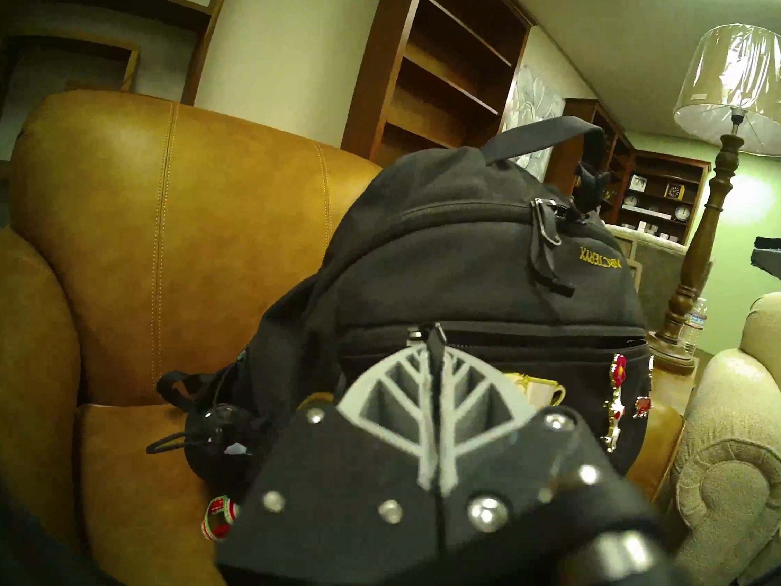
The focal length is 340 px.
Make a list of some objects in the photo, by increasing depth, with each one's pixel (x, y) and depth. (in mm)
1. red keychain: [222, 512], 155 mm
2. black backpack: [515, 275], 160 mm
3. wooden side table: [674, 390], 715 mm
4. plastic water bottle: [690, 332], 974 mm
5. framed picture: [675, 191], 3786 mm
6. wooden bookshelf: [616, 156], 3830 mm
7. wooden bookshelf: [661, 171], 3886 mm

